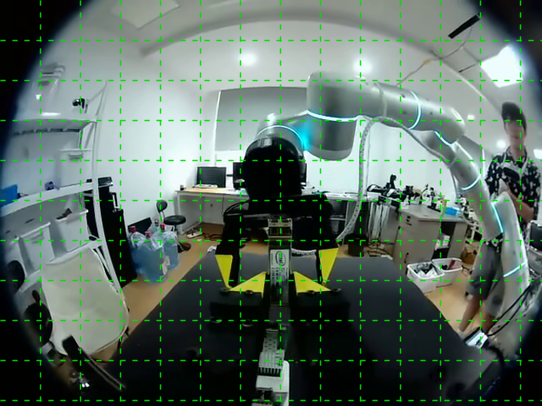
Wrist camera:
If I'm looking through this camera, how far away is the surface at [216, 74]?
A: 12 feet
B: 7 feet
B
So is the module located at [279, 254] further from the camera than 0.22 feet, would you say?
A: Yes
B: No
A
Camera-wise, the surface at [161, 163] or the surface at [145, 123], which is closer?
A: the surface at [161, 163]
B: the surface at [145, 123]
B
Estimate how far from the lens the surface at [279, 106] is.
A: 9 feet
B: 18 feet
A
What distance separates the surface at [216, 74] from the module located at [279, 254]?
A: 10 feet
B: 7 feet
A
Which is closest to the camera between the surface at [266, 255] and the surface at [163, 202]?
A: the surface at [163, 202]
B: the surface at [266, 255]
B
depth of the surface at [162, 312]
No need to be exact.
1 foot.
